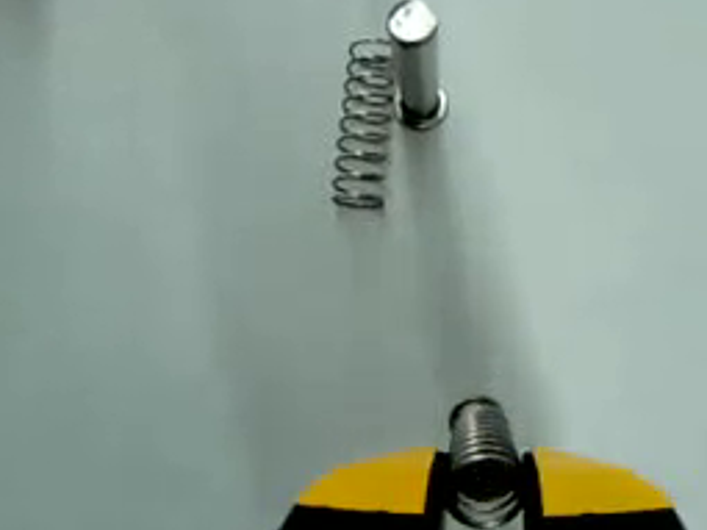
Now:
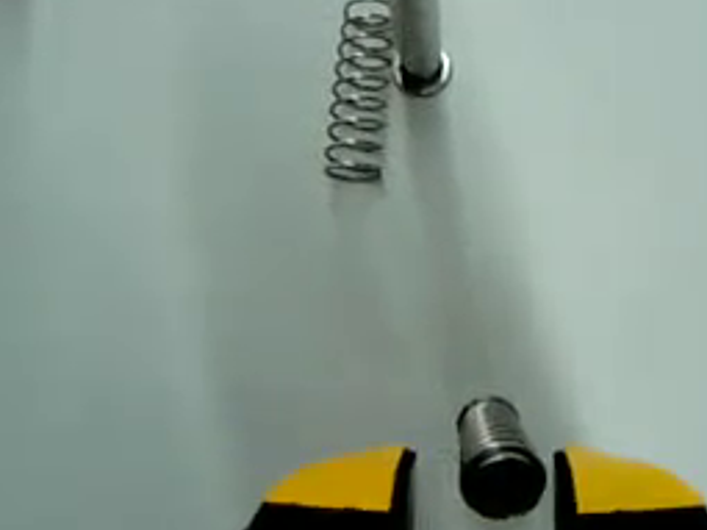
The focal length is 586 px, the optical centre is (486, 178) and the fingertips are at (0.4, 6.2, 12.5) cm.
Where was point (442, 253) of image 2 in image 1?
[439, 273]
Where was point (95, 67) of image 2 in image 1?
[112, 94]
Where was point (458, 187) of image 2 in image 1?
[454, 212]
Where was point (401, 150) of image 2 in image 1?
[402, 180]
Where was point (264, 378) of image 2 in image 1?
[277, 388]
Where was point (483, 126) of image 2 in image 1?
[476, 153]
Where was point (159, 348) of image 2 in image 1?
[178, 359]
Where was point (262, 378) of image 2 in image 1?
[275, 388]
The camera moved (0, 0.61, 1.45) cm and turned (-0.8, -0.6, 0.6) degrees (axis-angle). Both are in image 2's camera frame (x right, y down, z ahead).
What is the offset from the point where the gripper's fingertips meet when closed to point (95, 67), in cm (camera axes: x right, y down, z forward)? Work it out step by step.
Same point in image 1: (112, 94)
Lens distortion: too large to triangulate
Estimated depth ≈ 16.2 cm
Right of the camera ≈ -13.1 cm
Down from the camera ≈ -3.7 cm
Offset = (right, down, depth) - fingertips = (-13.1, -3.7, 16.2) - (0.4, 6.2, 12.5) = (-13.5, -9.9, 3.7) cm
Between the fingers? no
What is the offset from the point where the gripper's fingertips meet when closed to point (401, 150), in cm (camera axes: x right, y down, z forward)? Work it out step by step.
Same point in image 1: (402, 180)
Lens distortion: small
Corrected for the turn = (402, 180) rotated by (0.8, 0.6, -0.6) degrees = (408, 173)
Parallax in y = 173 - 150 = 23 px
Pixels from centre = 173 - 178 = -5 px
Depth = (focal length * move down - pixels from centre * move ahead) / parallax = (586 * 0.61 - (-5) * 1.45) / 23 = (357.46 - (-7.25)) / 23 = 364.71 / 23 = 15.9 cm
Right of the camera = (x - centre x) * depth / focal length = (401 - 486) * 15.9 / 586 = -2.3 cm
Down from the camera = (y - centre y) * depth / focal length = (150 - 178) * 15.9 / 586 = -0.8 cm
Offset = (right, down, depth) - fingertips = (-2.3, -0.8, 15.9) - (0.4, 6.2, 12.5) = (-2.7, -7.0, 3.4) cm
Between the fingers? no
